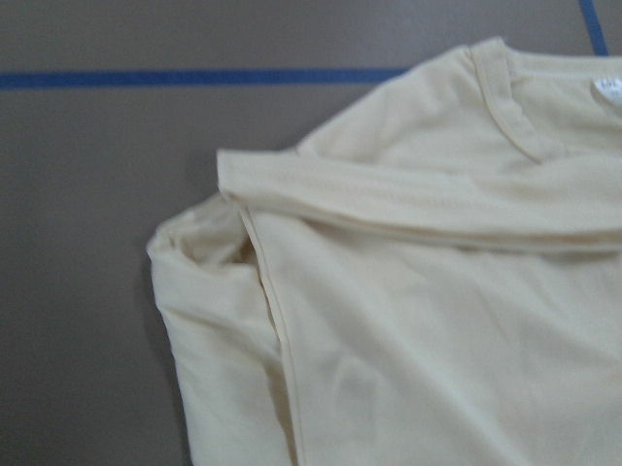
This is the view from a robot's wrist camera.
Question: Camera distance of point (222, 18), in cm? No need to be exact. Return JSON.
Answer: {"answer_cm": 25}

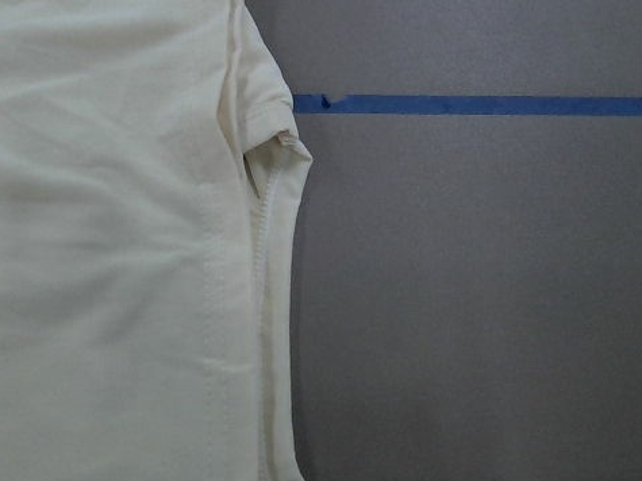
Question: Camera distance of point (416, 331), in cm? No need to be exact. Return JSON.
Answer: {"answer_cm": 26}

